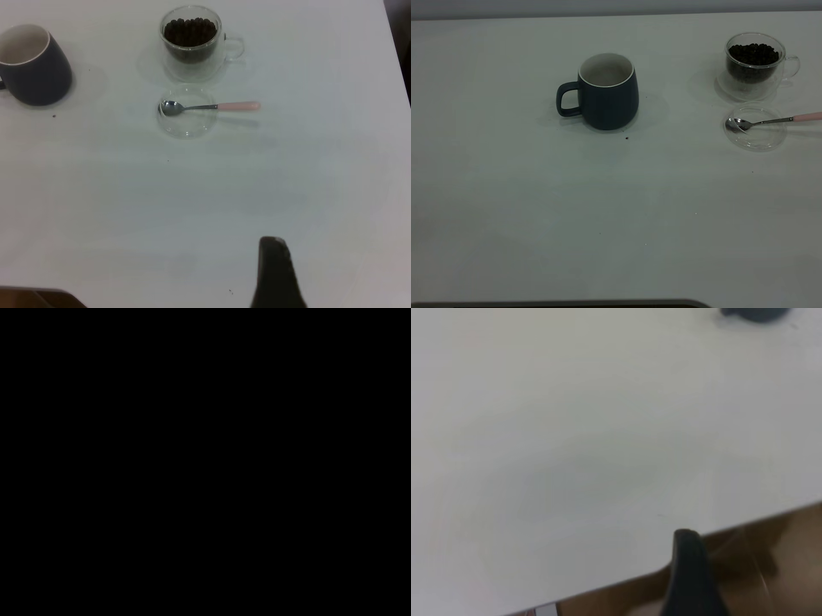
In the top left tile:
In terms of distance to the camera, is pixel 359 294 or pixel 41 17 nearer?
pixel 359 294

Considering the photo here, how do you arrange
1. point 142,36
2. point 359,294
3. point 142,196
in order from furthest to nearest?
point 142,36 → point 142,196 → point 359,294

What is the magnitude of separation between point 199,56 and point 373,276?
14.01 inches

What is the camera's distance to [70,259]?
468 mm

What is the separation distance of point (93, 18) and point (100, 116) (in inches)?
8.02

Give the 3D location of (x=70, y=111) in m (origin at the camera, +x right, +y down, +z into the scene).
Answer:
(-0.191, -0.066, 0.570)

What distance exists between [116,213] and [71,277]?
0.09 metres

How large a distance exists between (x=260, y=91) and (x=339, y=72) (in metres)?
0.13

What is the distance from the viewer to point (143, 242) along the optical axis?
47.5 centimetres

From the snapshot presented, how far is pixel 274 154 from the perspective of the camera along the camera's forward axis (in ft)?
1.74

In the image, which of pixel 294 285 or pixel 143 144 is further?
pixel 143 144

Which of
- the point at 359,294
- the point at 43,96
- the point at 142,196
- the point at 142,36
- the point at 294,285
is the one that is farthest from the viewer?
the point at 142,36

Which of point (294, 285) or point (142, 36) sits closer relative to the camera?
point (294, 285)

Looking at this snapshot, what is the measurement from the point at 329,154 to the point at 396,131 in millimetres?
102

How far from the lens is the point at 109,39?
0.64m

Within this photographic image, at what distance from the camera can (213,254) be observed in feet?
1.53

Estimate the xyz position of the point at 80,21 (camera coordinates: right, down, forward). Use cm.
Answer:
(-20.3, -22.6, 65.8)

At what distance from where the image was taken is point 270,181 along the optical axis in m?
0.51

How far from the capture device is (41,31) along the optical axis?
0.53m

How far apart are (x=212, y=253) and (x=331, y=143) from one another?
0.22 m

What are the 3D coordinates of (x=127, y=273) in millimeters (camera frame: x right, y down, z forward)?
(-87, 135, 458)

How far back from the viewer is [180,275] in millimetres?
456

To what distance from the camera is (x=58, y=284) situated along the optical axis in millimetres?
454
